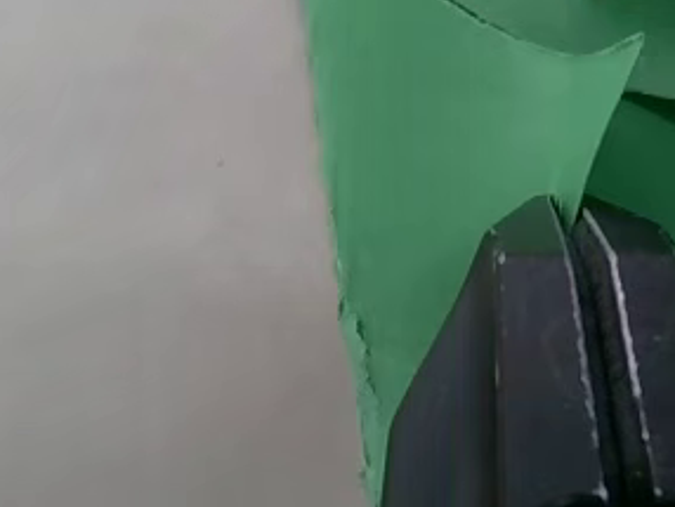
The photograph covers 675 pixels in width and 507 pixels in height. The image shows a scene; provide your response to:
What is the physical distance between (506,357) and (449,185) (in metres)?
0.042

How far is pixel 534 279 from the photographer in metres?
0.071

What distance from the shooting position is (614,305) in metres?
0.068

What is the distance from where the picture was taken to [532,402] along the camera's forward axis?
0.062m

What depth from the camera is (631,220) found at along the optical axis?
80 millimetres

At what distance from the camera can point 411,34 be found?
121 mm

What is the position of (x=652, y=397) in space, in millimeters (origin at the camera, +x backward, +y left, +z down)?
(-62, -21, 10)

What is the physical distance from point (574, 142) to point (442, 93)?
24 mm

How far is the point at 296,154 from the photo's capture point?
124 mm

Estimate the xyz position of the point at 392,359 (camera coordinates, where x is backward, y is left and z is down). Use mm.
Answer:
(-99, -6, 11)

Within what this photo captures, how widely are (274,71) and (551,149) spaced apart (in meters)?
0.050

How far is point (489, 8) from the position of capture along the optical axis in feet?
0.401

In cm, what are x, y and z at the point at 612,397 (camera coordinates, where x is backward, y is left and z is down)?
(-6.3, -1.9, 1.0)

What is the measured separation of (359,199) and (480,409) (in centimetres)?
5.4

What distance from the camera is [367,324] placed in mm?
105

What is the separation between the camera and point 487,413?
0.063 metres
